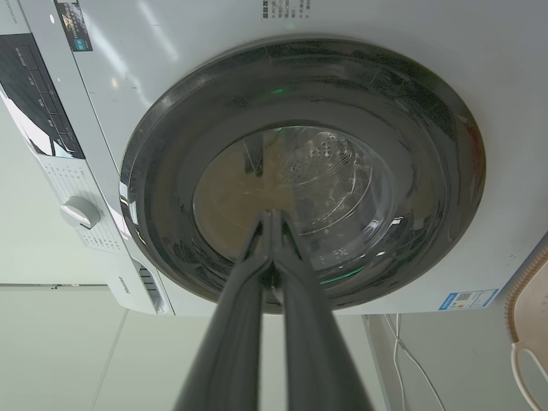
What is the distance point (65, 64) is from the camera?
1.037 ft

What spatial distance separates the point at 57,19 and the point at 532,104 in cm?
55.3

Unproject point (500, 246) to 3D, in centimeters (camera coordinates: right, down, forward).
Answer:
(40.5, 7.4, 50.2)

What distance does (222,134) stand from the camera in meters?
0.319

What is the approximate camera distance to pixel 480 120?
1.138ft

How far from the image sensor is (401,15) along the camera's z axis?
0.275 m

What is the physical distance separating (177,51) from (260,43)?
8.7cm

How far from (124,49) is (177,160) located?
12.9cm

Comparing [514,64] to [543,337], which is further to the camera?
[543,337]

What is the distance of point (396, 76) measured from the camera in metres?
0.278

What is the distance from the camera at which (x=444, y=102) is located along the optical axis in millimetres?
303

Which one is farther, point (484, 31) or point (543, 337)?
point (543, 337)

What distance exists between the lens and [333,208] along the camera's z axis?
47.8cm

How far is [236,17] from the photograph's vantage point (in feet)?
0.882

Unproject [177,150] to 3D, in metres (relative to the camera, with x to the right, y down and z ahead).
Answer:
(-0.113, -0.064, 0.327)

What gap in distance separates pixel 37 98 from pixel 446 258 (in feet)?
2.244

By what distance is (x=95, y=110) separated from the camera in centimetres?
35.0

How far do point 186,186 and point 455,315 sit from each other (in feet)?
2.571

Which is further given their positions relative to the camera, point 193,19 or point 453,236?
point 453,236

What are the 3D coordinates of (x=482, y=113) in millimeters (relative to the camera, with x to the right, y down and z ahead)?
(254, -113, 342)

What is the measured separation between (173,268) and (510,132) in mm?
515
